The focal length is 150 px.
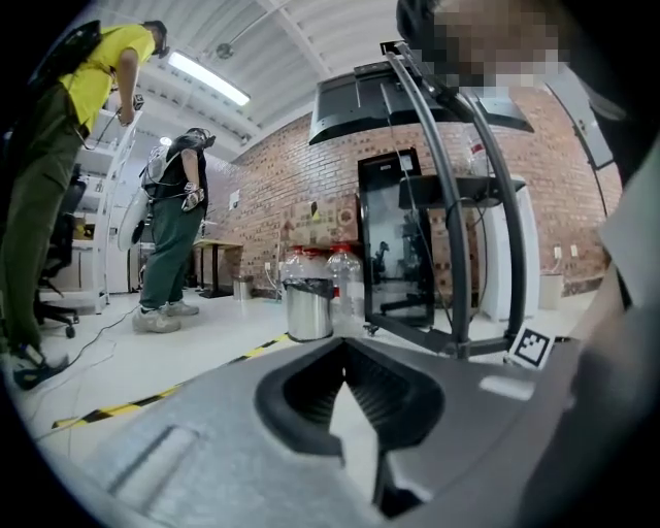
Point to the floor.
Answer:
(186, 341)

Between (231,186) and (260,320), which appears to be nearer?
(260,320)

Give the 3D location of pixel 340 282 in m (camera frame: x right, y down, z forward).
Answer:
(0.036, 0.104, 0.866)

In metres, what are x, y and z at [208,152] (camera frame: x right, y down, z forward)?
(-2.294, -2.038, 2.022)

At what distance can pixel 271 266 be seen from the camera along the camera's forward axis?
1.728m

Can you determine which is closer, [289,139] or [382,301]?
[382,301]

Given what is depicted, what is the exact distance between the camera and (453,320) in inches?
13.73

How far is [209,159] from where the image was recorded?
292.0cm

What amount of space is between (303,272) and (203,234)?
8.821 feet

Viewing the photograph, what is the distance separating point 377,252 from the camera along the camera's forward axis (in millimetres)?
828

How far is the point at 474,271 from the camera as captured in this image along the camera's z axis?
2.887 ft

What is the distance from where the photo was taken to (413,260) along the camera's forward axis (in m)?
0.755

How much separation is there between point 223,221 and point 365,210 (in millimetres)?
2590

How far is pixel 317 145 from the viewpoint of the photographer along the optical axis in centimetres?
149.8

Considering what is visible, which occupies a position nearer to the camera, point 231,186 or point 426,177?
point 426,177

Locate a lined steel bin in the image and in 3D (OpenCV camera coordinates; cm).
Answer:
(308,311), at (-11.0, 20.9, 64.7)

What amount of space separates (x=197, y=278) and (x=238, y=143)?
2887 mm

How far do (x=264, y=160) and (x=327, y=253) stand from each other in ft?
6.179

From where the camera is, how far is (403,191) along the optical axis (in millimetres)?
474
